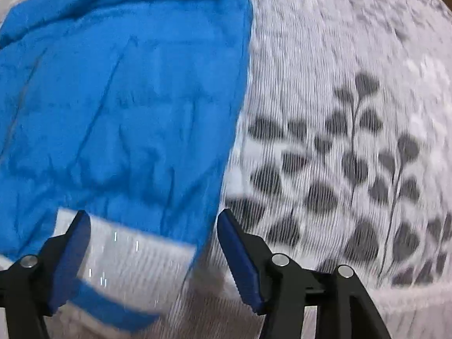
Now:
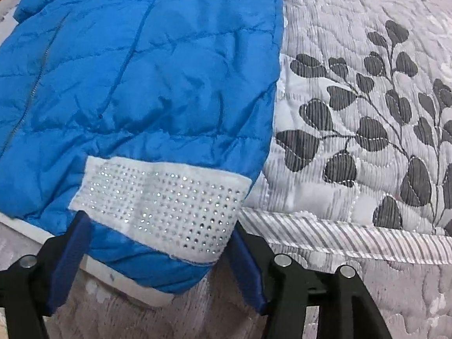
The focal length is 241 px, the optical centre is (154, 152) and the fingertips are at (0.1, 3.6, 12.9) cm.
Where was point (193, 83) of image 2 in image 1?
[150, 153]
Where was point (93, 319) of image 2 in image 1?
out of view
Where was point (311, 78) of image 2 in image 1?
[266, 141]
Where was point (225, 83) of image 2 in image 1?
[179, 156]
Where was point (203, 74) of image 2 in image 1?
[160, 144]
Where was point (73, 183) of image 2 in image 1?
[46, 231]
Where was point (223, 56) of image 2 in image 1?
[180, 126]
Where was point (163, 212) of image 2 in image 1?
[119, 270]
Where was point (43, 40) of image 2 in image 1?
[20, 77]
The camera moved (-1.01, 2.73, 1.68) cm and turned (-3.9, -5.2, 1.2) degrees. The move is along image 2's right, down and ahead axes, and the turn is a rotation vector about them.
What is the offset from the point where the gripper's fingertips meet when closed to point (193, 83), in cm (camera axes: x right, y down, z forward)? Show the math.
Same point in image 1: (150, 153)
Lens distortion: small
Corrected for the turn = (150, 153) rotated by (3.9, 5.2, -1.2) degrees = (172, 136)
Disparity in y = 136 - 83 = 53 px
Pixels from centre = 136 - 152 = -16 px
Depth = (focal length * move down - pixels from centre * move ahead) / disparity = (241 * 2.73 - (-16) * 1.68) / 53 = (657.93 - (-26.88)) / 53 = 684.81 / 53 = 12.9 cm
Right of the camera ≈ 2.2 cm
Down from the camera ≈ -3.8 cm
From the fingertips = (right, down, depth) - fingertips = (2.2, -3.8, 12.9) - (0.1, 3.6, 12.9) = (2.1, -7.4, 0.0) cm
Between the fingers? no
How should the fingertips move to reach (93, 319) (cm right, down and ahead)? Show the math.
Same point in image 1: out of view, so can't triangulate
Estimated depth ≈ 11.7 cm
Right of the camera ≈ -3.7 cm
Down from the camera ≈ 10.2 cm
From the fingertips = (right, down, depth) - fingertips = (-3.7, 10.2, 11.7) - (0.1, 3.6, 12.9) = (-3.8, 6.6, -1.2) cm
Between the fingers? no
